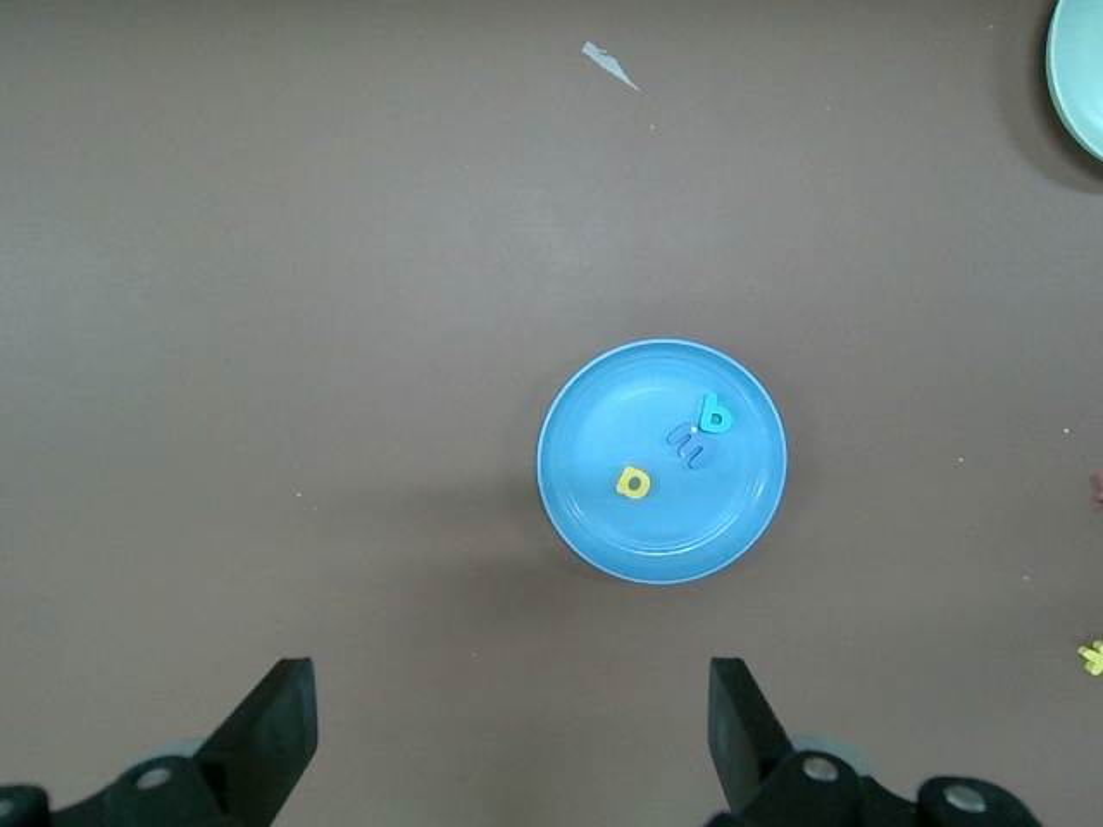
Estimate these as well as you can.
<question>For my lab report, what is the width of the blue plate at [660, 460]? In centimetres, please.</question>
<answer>Just about 19.5 centimeters.</answer>
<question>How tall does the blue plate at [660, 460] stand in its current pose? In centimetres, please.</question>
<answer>Its top is 2.0 centimeters up.</answer>
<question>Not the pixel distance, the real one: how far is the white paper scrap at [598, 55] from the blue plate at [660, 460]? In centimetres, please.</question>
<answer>Best guess: 32.2 centimeters.</answer>
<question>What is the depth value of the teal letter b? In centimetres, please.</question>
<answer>That's 53.7 centimeters.</answer>
